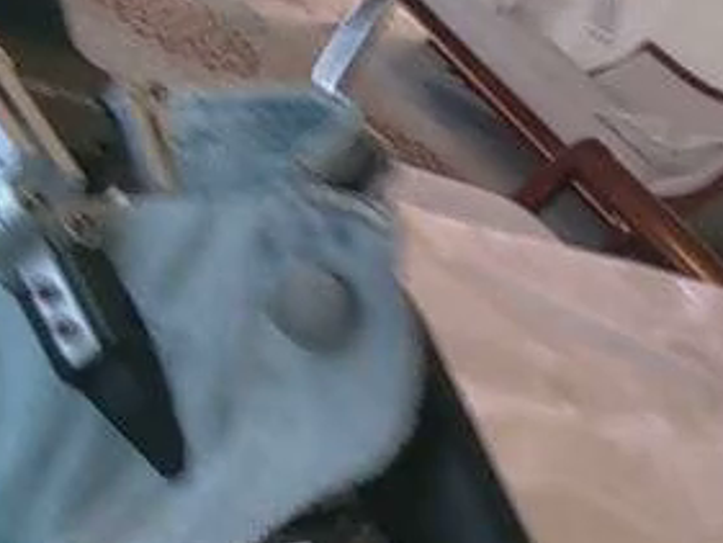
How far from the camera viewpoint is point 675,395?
814 millimetres

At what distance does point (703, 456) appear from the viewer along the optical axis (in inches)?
28.61

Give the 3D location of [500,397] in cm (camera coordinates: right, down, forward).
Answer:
(8.4, 7.6, 59.9)

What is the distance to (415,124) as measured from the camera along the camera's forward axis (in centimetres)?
343.5

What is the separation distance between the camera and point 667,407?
30.84 inches

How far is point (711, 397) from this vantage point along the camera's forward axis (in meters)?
0.859

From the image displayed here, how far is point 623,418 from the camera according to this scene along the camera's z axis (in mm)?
715

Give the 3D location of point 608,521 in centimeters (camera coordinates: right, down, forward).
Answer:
(13.7, 13.9, 54.6)

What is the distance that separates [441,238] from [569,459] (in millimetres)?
243

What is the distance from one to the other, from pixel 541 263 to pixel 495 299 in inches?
5.69

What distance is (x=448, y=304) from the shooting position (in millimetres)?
670

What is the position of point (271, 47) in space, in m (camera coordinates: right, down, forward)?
(-0.266, -0.689, 3.196)

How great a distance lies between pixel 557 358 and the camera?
2.370 ft

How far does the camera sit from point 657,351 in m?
0.849
